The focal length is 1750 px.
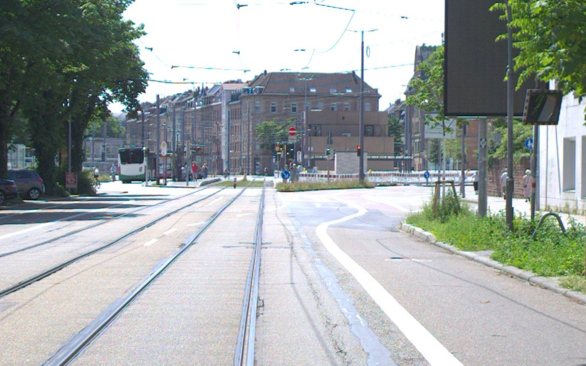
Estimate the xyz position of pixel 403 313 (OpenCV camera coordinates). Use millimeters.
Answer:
(1186, 1392, 18733)

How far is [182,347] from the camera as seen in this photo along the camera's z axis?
1524cm

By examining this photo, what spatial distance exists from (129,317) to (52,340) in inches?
110

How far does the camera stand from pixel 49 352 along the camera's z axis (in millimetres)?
14702

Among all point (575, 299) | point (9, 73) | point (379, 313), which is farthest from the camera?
point (9, 73)

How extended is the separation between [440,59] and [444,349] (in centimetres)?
3391

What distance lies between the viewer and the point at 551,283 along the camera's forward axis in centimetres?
2473

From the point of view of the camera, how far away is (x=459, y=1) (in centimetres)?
4124

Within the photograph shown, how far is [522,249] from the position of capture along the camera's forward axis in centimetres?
3009

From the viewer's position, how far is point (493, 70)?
4134 cm

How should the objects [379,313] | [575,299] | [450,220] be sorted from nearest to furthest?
[379,313] → [575,299] → [450,220]

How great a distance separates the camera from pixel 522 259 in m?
29.4

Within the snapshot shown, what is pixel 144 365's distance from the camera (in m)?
13.9

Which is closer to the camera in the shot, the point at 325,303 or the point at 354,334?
the point at 354,334

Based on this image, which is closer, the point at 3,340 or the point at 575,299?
the point at 3,340

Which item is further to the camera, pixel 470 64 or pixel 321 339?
pixel 470 64

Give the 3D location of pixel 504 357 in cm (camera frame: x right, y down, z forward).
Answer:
(176, 144, 1458)

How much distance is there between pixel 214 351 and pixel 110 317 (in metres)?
3.53

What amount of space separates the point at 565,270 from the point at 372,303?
20.4ft

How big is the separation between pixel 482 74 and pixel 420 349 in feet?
88.1

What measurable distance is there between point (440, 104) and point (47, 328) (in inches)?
1288

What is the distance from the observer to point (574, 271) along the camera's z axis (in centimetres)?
2530

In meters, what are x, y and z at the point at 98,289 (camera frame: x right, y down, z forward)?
(-2.49, 1.35, 22.32)
